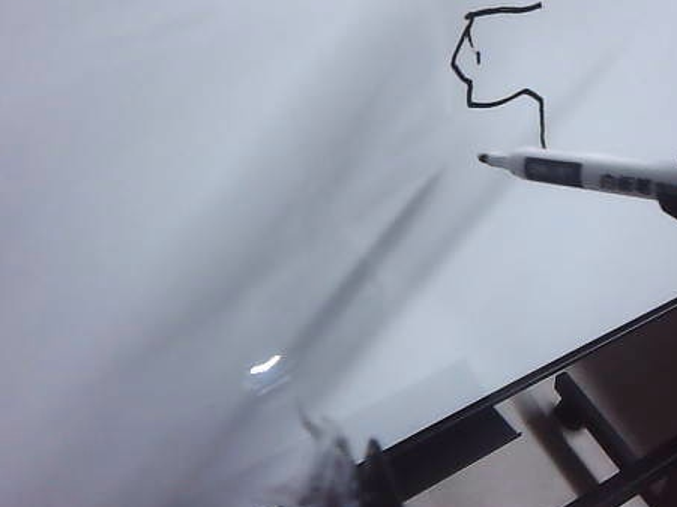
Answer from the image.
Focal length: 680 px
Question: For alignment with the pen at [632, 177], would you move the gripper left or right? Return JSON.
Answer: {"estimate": "right"}

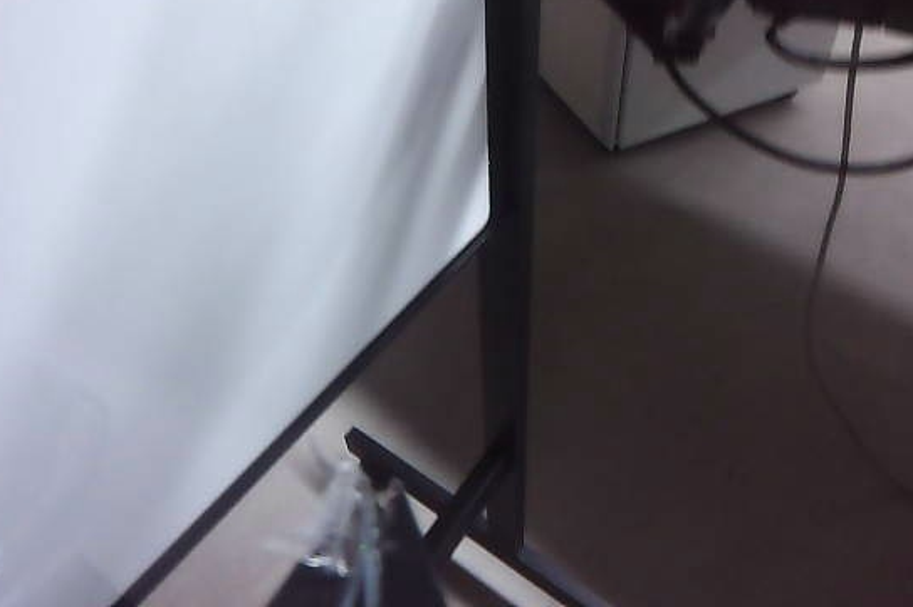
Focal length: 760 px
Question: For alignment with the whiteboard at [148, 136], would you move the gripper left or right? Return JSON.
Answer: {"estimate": "left"}

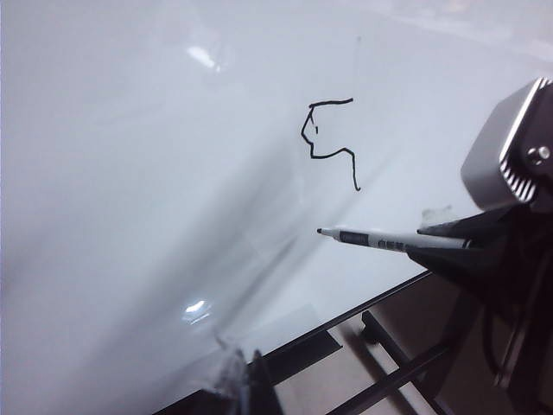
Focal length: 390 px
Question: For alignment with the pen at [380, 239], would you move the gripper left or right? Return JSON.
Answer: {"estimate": "right"}

